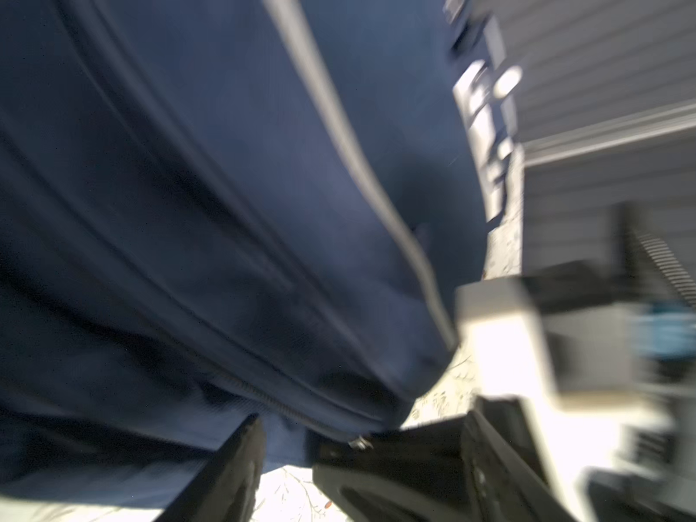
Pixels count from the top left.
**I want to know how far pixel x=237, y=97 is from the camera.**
about 9.6 centimetres

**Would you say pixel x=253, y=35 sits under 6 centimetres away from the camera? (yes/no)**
no

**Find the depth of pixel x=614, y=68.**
about 49.3 centimetres

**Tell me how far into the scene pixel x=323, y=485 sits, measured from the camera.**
about 14.5 centimetres

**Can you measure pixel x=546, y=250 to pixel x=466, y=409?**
about 46.8 centimetres

